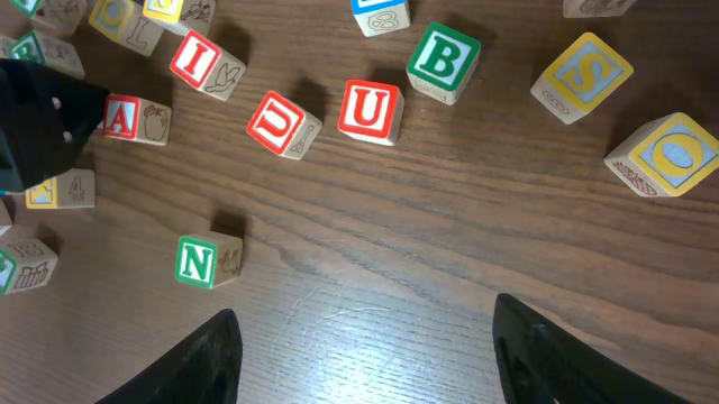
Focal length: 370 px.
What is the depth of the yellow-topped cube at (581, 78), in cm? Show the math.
Physical span ≈ 3.0 cm
Edges: (559, 57), (603, 100)
Span in pixels = √((603 − 559)² + (100 − 57)²) = 62 px
Distance from the camera = focal length × physical span / span in pixels = 370 × 3.0 / 62 = 17.9 cm
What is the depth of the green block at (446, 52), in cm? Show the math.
Physical span ≈ 3.0 cm
Edges: (431, 83), (457, 31)
Span in pixels = √((457 − 431)² + (83 − 31)²) = 58 px
Distance from the camera = focal length × physical span / span in pixels = 370 × 3.0 / 58 = 19.1 cm
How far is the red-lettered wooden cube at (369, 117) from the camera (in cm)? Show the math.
Physical span ≈ 3.2 cm
Edges: (365, 141), (377, 84)
Span in pixels = √((377 − 365)² + (141 − 84)²) = 58 px
Distance from the camera = focal length × physical span / span in pixels = 370 × 3.2 / 58 = 20.4 cm
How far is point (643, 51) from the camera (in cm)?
19.5
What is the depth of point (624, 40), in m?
0.20
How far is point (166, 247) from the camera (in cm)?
27.5
